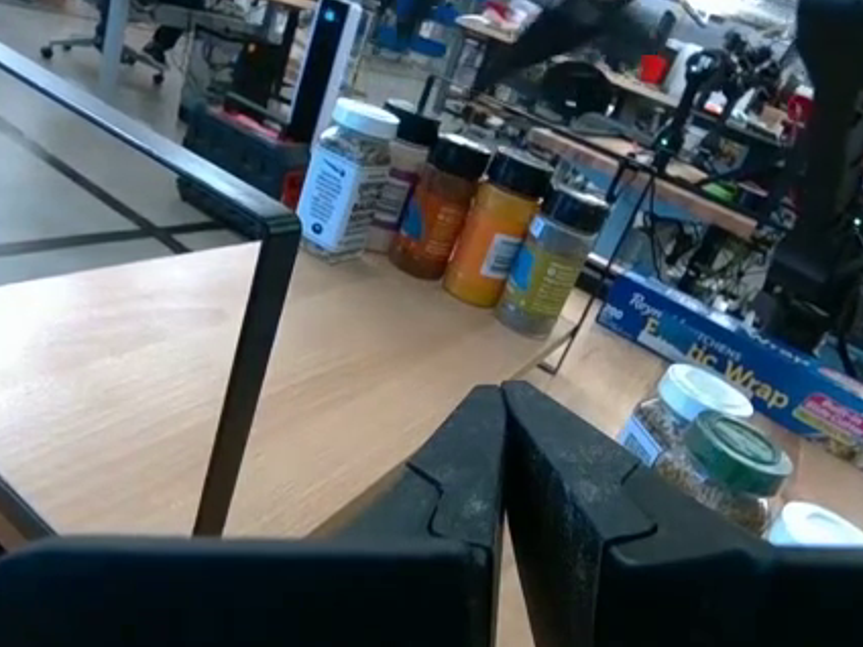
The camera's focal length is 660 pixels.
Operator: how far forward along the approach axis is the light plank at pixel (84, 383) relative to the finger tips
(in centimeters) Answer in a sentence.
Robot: Along where the gripper points, the separation between its tips and the light plank at pixel (84, 383) is 14.4 centimeters.
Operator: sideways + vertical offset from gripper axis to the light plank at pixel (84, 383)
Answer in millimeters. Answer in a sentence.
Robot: The alignment correction needed for the light plank at pixel (84, 383) in the end effector's frame is 155 millimeters to the left and 71 millimeters down.
